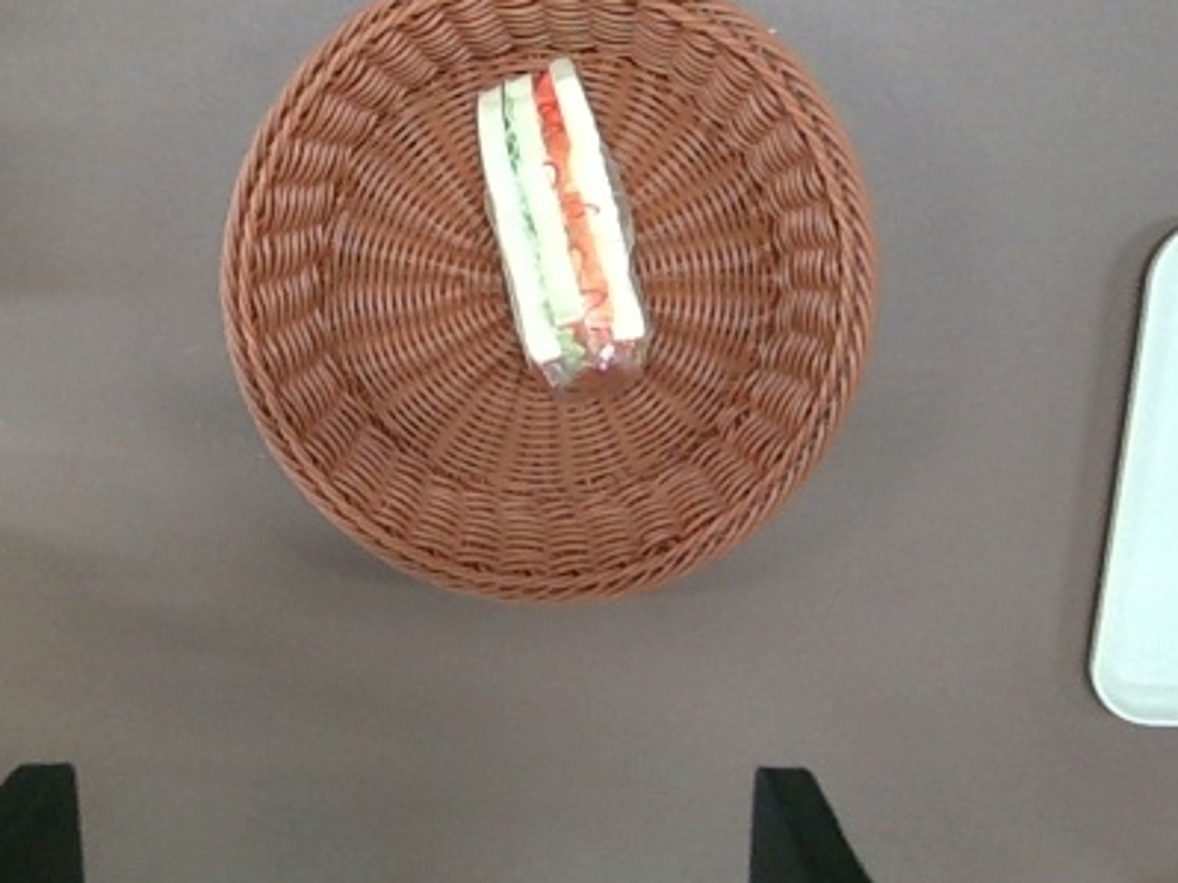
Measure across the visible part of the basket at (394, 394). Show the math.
Physical span ≈ 28.9 cm
Edges: (222, 274), (872, 274)
Span in the image = 872 - 222 = 650 px
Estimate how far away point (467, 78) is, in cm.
53.3
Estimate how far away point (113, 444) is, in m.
0.594
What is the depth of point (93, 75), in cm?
55.3
